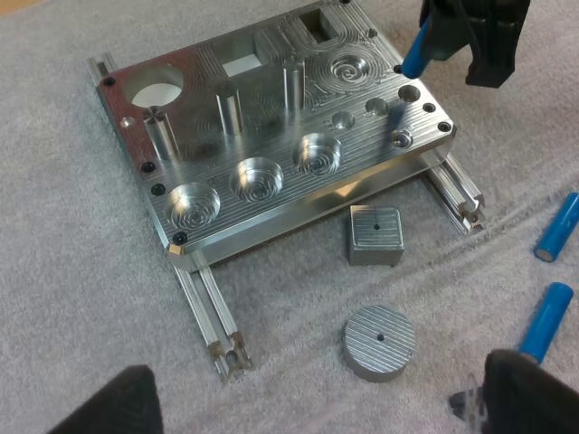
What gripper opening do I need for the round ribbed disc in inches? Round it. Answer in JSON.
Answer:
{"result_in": 2}
